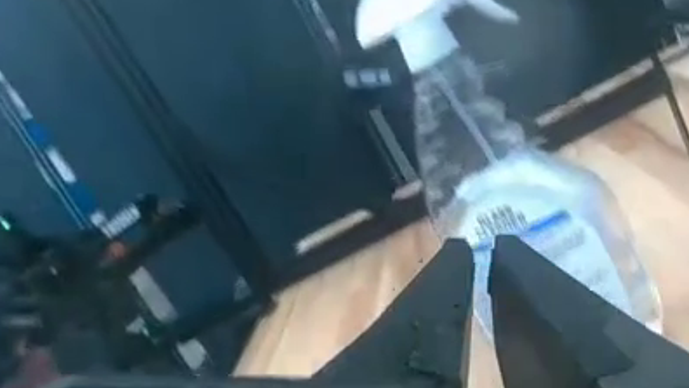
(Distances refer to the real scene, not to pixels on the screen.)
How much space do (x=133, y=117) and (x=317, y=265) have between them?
12.69 inches

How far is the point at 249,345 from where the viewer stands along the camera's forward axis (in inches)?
28.23

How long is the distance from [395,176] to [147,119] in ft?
1.124

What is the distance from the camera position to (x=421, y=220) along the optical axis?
0.761m

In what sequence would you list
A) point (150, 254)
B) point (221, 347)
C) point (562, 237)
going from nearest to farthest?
1. point (562, 237)
2. point (221, 347)
3. point (150, 254)

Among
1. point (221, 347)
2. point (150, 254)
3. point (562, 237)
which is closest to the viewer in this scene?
point (562, 237)

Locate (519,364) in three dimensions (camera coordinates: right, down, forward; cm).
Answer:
(2.6, 2.5, 8.1)

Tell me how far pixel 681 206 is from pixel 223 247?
60.1cm

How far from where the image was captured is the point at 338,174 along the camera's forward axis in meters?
0.808

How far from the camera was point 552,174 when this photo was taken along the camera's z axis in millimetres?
318

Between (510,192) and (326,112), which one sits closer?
(510,192)

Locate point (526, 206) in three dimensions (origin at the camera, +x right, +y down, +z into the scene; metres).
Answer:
(0.105, 0.007, 0.315)

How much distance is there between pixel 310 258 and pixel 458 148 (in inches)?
20.71

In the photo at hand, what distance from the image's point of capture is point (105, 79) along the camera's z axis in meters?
0.799

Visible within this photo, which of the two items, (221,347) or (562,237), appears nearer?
(562,237)

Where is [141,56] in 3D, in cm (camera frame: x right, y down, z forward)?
(-26.6, -18.5, 78.4)

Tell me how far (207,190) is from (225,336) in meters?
0.199

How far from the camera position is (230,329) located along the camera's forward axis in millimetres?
797

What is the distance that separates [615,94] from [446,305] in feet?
2.429

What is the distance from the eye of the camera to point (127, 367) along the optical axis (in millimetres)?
889

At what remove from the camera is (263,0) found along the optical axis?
742mm

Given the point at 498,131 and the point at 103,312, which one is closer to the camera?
the point at 498,131

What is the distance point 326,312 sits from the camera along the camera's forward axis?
66.9 cm
